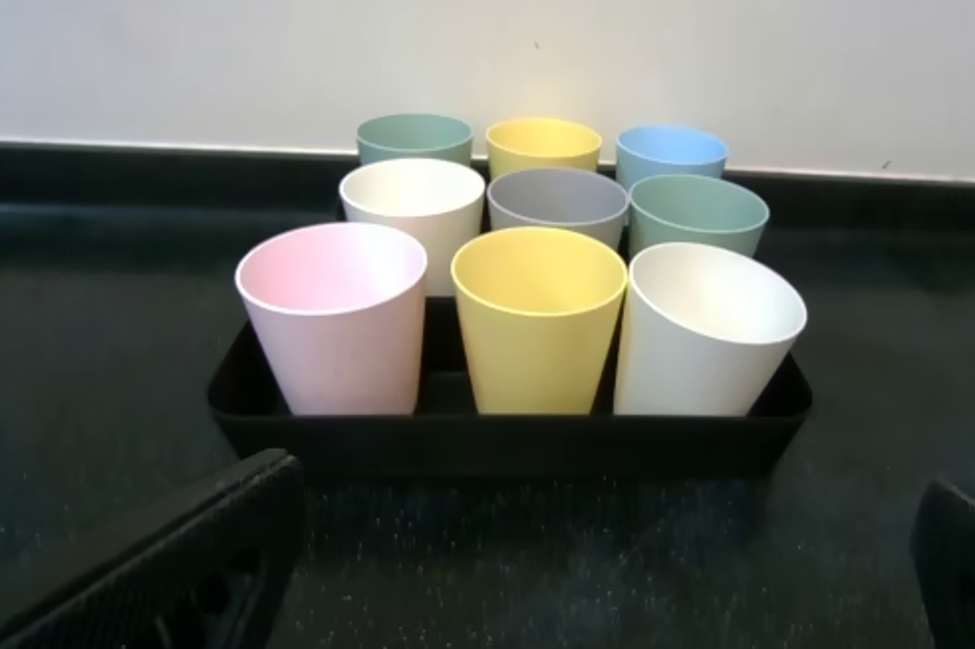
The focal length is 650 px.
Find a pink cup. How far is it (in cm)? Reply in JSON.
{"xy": [332, 318], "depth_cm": 23.5}
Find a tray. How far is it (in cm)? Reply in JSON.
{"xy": [511, 435], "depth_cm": 26.7}
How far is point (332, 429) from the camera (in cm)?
25.6
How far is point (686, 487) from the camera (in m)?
0.297
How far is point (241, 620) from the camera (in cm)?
8.8
